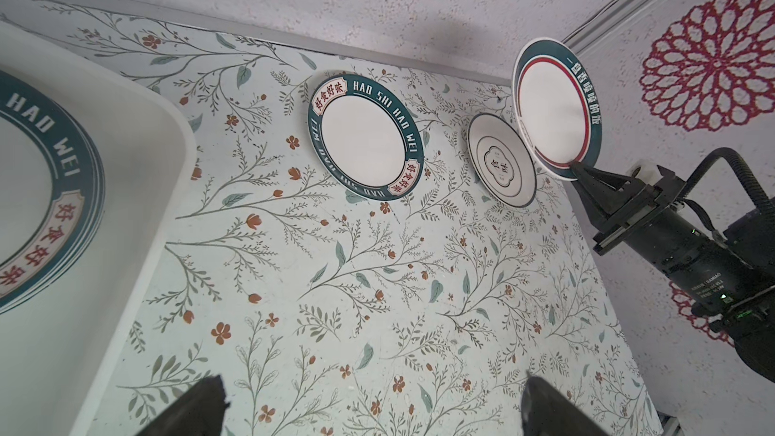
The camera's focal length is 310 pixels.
how far left or right do the fingers have to go to be in line with the plate at pixel [365, 137]
(in mm) Reply in plain English. -> Best guess: 3 millimeters left.
What is the depth gap between the gripper fingertips and the plate at pixel [365, 137], along the approach direction only in mm? Reply in plain English. -> 377 millimeters or so.
